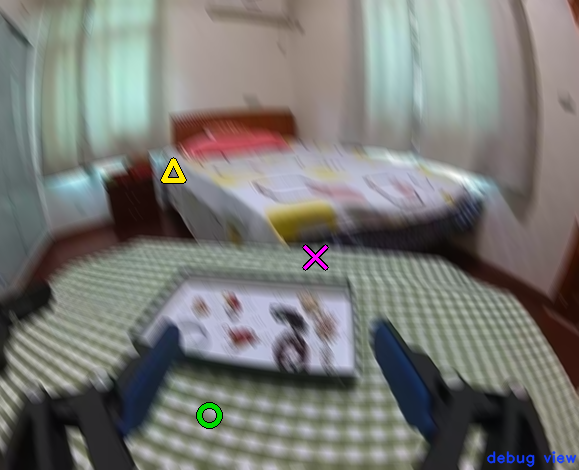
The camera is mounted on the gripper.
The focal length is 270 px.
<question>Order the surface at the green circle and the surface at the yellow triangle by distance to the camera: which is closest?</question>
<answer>the surface at the green circle</answer>
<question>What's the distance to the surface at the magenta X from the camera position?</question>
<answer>about 2.2 feet</answer>
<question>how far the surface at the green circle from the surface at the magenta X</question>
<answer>about 1.5 feet</answer>
